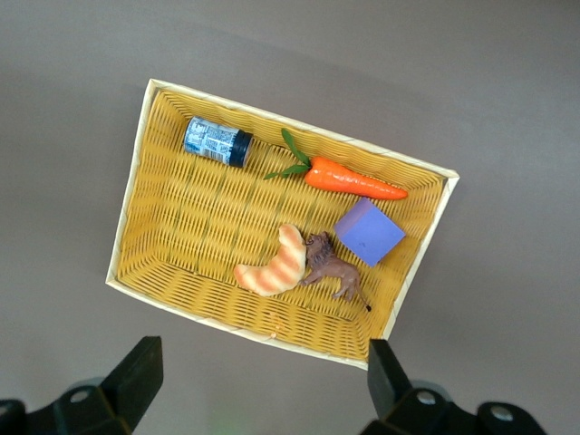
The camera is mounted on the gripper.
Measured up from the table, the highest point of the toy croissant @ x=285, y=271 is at 4.2 centimetres.
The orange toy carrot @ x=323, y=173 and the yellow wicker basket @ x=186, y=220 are 21.2 centimetres apart.
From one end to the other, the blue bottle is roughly 7.9 centimetres.
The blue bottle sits 43.1 centimetres from the camera.
